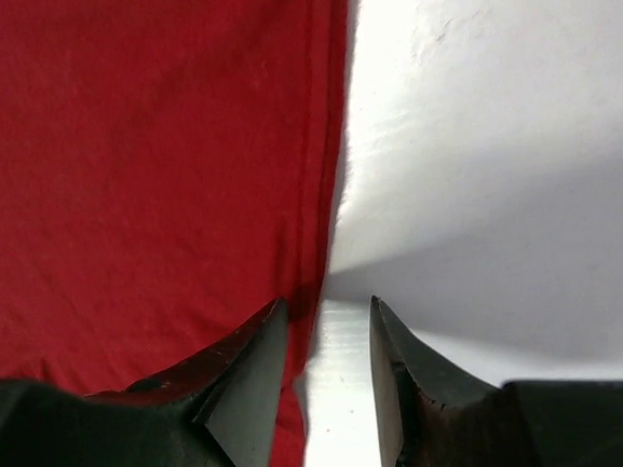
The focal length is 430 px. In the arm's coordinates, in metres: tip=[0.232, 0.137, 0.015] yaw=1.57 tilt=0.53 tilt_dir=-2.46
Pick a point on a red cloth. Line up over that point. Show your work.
Red cloth: pixel (164, 132)
Where the gripper would land: (334, 298)
Gap right in the picture ~ -0.059 m
Gap up in the picture ~ 0.057 m
Picture right, in the arm's axes = (cos(yaw), sin(yaw)) = (cos(1.57), sin(1.57)) = (0.001, 1.000)
Picture up, in the arm's axes = (-sin(yaw), cos(yaw)) = (-1.000, 0.001)
Move = gap right * picture right + gap up * picture up = -0.059 * (0.001, 1.000) + 0.057 * (-1.000, 0.001) = (-0.057, -0.059) m
New position = tip + move = (0.232, 0.137) + (-0.057, -0.059) = (0.175, 0.078) m
Distance to move = sqrt((-0.057)**2 + (-0.059)**2) = 0.082 m
Already lined up (within 0.02 m)? 0.082 >= 0.02, so no
